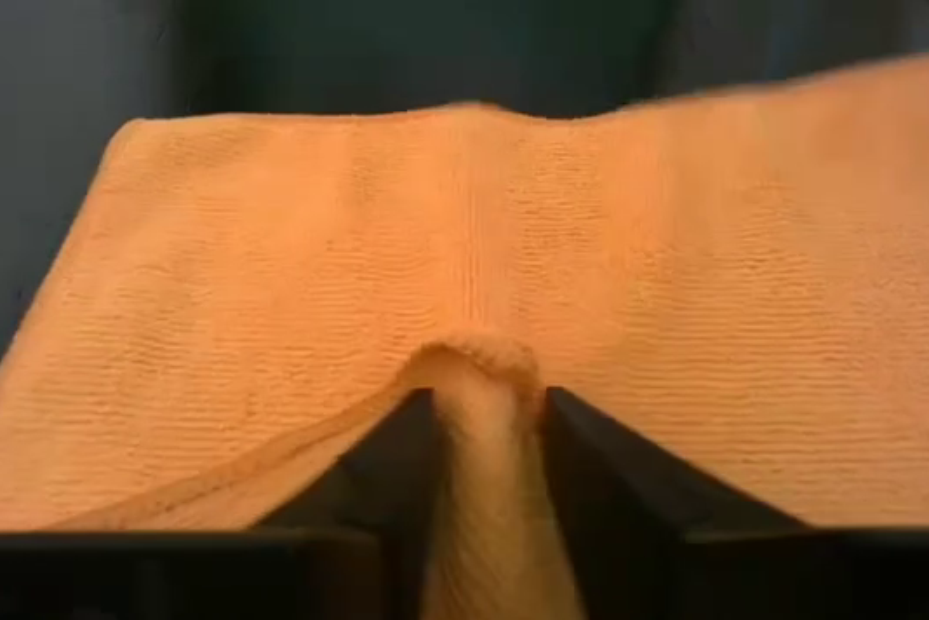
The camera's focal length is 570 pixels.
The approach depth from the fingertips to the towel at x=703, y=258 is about 0.029 m.
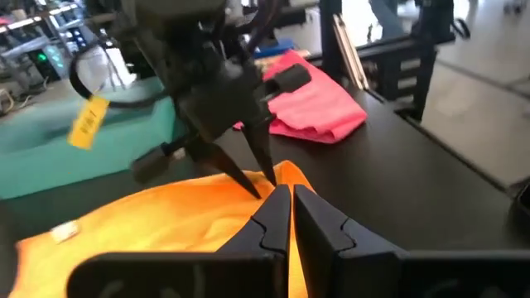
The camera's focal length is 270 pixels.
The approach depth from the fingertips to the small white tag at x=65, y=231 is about 0.143 m.
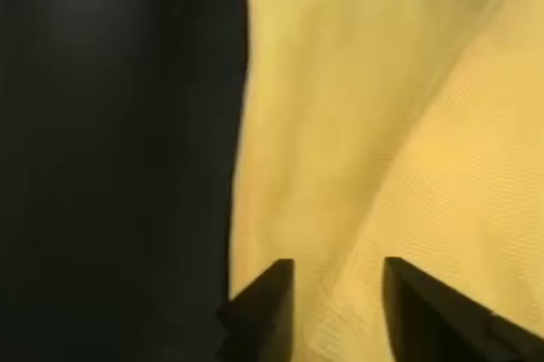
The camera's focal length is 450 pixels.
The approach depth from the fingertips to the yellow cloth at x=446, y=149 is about 0.069 m.
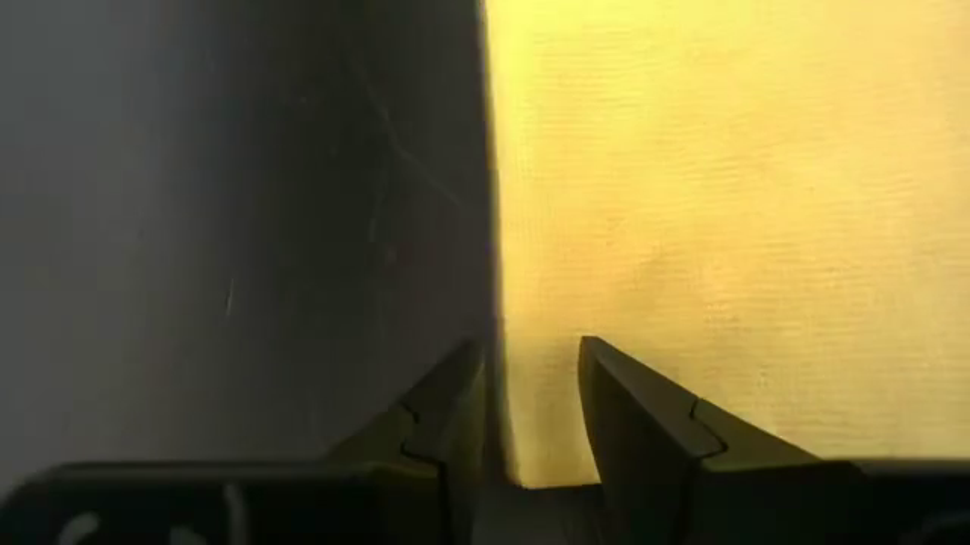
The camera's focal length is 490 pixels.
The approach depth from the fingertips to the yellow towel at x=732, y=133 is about 0.030 m.
